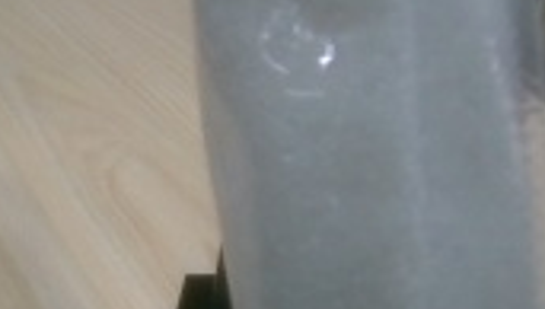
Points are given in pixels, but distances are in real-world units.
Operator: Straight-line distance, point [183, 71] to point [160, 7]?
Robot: 10.6 cm.
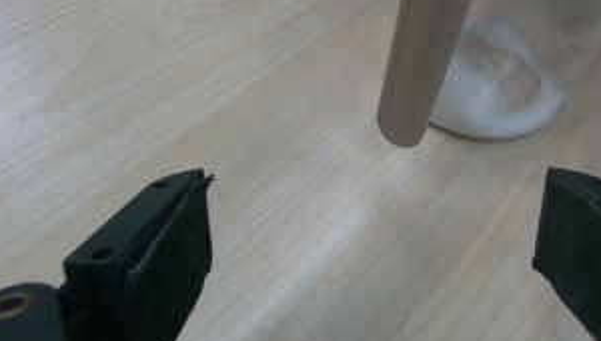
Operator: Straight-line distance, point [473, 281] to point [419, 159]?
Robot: 5.1 cm.
